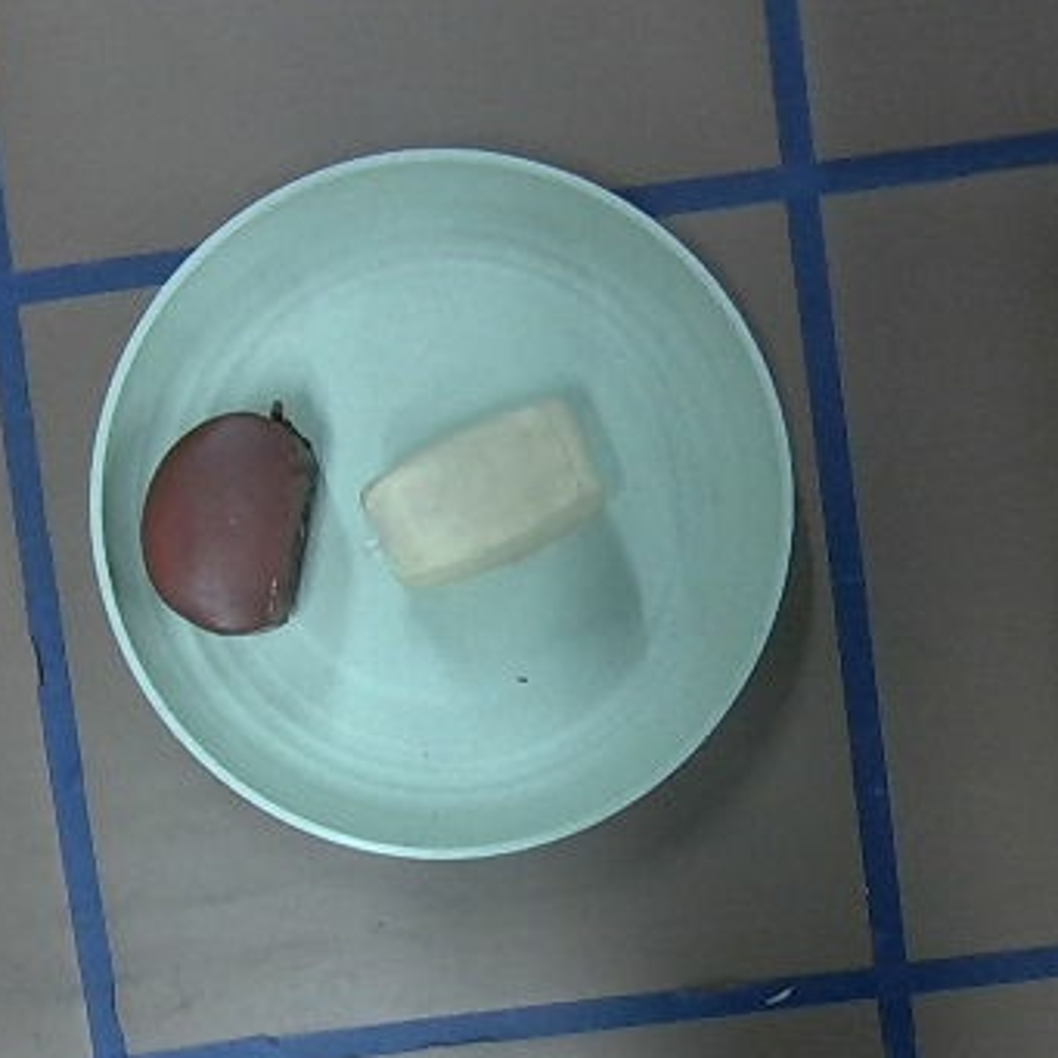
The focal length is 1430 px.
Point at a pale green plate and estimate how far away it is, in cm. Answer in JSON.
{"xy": [411, 293], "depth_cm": 42.5}
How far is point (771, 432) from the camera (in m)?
0.408
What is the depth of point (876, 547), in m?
0.430
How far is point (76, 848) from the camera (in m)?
0.443
